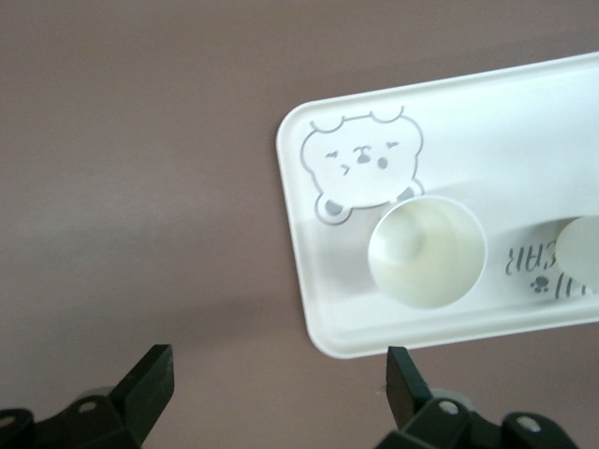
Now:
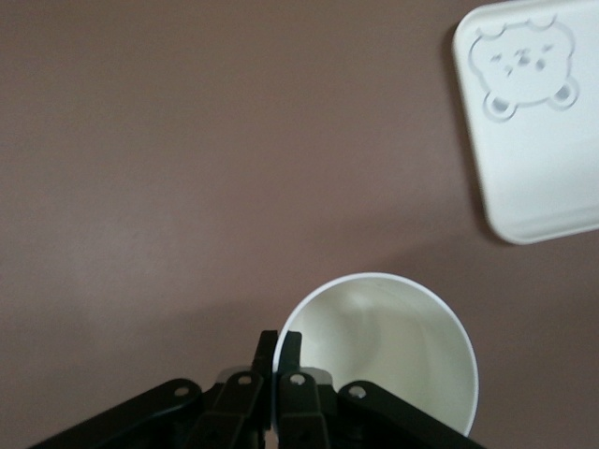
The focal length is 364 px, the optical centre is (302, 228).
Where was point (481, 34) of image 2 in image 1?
[315, 128]
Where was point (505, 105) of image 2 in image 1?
[340, 207]
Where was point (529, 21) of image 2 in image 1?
[371, 113]
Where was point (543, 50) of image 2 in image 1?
[387, 147]
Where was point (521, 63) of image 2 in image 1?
[361, 161]
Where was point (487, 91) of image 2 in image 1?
[319, 191]
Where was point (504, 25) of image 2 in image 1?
[343, 118]
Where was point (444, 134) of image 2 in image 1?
[270, 237]
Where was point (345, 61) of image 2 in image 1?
[165, 156]
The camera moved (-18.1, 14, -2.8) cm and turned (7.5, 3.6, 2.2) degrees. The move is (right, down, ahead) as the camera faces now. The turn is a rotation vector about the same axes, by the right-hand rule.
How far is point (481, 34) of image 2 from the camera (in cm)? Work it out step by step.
Match in image 1: (315, 128)
Lens distortion: small
Without the rotation = (315, 128) rotated by (-7.5, -3.6, -2.2) degrees = (289, 178)
Parallax in x = 289 − 481 = -192 px
Pixels from centre = 289 − 302 = -13 px
Depth = (focal length × move right − pixels from centre × move ahead) / parallax = (364 × (-18.1) − (-13) × (-2.8)) / (-192) = (-6588.4 − 36.4) / (-192) = -6624.8 / (-192) = 34.5 cm
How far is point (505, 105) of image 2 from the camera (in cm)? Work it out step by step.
Match in image 1: (340, 207)
Lens distortion: small
Without the rotation = (340, 207) rotated by (-7.5, -3.6, -2.2) degrees = (317, 254)
Parallax in x = 317 − 505 = -188 px
Pixels from centre = 317 − 302 = 15 px
Depth = (focal length × move right − pixels from centre × move ahead) / parallax = (364 × (-18.1) − 15 × (-2.8)) / (-188) = (-6588.4 − (-42)) / (-188) = -6546.4 / (-188) = 34.8 cm
